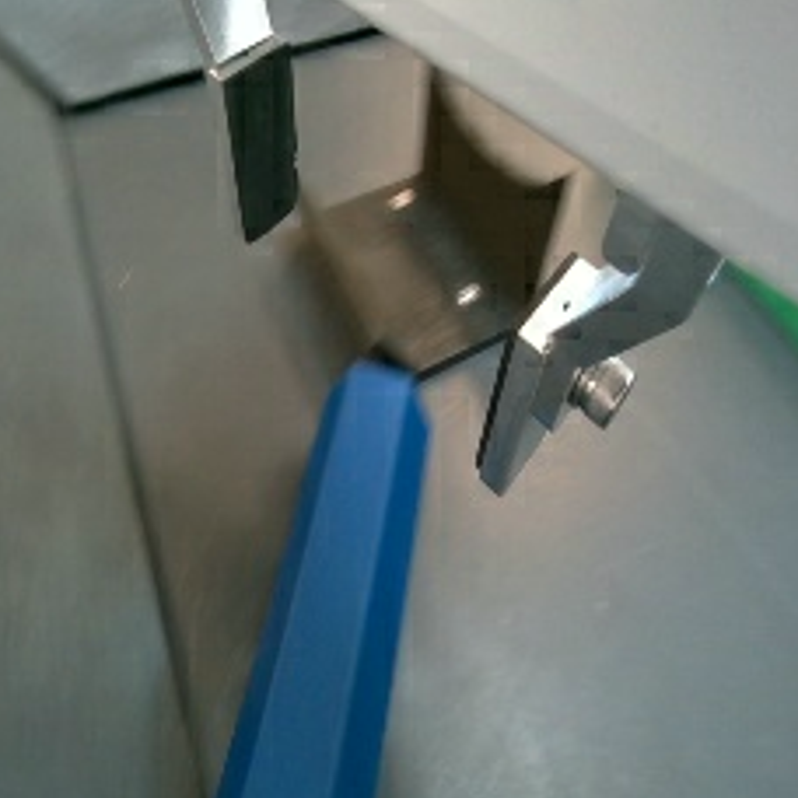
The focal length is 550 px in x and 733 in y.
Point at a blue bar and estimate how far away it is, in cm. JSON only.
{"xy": [302, 764], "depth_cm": 16.3}
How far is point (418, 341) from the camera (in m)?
0.300
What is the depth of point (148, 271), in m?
0.337
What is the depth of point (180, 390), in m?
0.293
